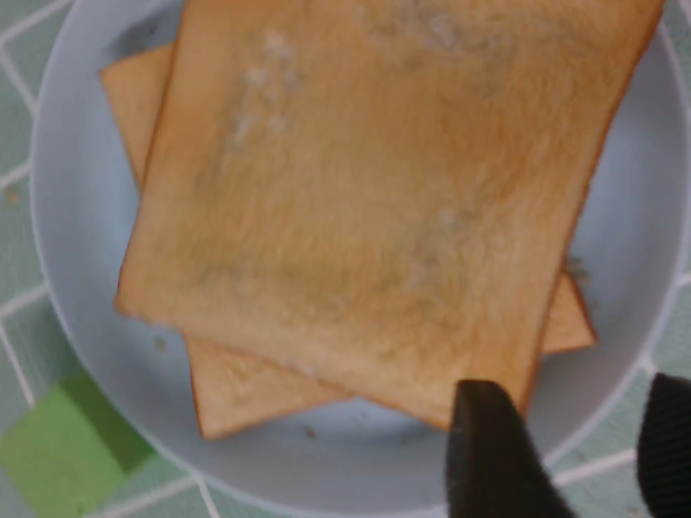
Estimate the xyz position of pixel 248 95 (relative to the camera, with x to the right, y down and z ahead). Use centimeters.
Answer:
(-2.6, -4.3, 17.2)

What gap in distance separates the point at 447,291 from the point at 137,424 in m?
0.100

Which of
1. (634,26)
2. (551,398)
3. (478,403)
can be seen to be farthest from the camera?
(551,398)

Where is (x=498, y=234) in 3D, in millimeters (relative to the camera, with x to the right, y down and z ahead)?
(37, -6, 160)

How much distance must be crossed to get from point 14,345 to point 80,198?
0.062m

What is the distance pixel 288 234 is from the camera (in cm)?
17.2

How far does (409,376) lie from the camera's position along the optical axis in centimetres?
16.7

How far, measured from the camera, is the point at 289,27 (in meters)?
0.169

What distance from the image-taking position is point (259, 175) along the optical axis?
0.172m

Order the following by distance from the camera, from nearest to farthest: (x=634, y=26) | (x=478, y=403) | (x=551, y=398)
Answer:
(x=478, y=403)
(x=634, y=26)
(x=551, y=398)

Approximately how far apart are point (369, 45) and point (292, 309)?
70 mm

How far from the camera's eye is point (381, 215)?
166mm

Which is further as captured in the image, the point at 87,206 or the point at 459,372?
the point at 87,206

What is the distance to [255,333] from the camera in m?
0.175

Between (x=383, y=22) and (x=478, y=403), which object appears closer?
(x=478, y=403)

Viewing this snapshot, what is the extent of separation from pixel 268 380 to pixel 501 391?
0.084 metres

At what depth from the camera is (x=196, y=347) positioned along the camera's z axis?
18.1 cm

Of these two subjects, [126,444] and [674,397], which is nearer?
[674,397]

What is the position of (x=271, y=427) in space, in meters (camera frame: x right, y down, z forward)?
(-0.023, 0.053, 0.203)

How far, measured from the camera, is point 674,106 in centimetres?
17.4

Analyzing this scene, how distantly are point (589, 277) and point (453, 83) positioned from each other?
68mm

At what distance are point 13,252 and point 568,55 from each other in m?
0.191

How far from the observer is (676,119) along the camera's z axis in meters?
0.175
